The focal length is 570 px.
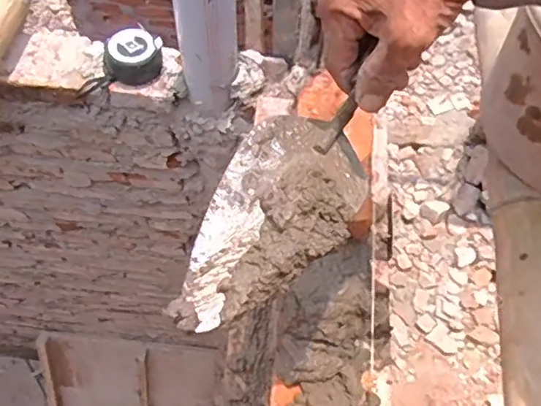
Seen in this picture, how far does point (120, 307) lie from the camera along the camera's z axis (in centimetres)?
191.2

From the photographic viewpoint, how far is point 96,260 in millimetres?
1479

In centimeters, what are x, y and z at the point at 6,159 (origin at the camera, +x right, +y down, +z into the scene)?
(-48.7, -8.0, 104.6)

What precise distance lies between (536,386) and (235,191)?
1.096 feet

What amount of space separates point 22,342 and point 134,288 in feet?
3.718

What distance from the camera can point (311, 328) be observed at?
0.537 meters

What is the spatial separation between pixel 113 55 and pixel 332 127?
467 millimetres

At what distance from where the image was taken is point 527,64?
0.497 meters

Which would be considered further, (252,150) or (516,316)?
(516,316)

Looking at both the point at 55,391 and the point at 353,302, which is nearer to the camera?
the point at 353,302

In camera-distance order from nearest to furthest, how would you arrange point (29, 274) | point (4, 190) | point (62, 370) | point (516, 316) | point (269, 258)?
point (269, 258)
point (516, 316)
point (4, 190)
point (29, 274)
point (62, 370)

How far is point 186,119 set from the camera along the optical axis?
85.7cm

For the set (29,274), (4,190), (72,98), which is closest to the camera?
(72,98)

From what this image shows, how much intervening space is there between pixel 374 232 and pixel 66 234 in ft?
2.896

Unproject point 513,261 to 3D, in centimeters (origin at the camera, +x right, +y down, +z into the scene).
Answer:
(24.5, 5.9, 56.9)

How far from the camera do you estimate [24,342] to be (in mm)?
2481

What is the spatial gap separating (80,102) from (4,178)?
0.389 metres

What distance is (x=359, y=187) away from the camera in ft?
1.358

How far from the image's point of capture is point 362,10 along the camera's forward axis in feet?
1.153

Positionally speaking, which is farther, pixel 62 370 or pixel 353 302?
pixel 62 370

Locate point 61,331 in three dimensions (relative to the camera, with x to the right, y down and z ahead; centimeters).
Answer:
(-82.1, 50.3, 221.7)

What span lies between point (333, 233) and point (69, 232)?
3.484ft

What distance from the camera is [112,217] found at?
3.966 ft
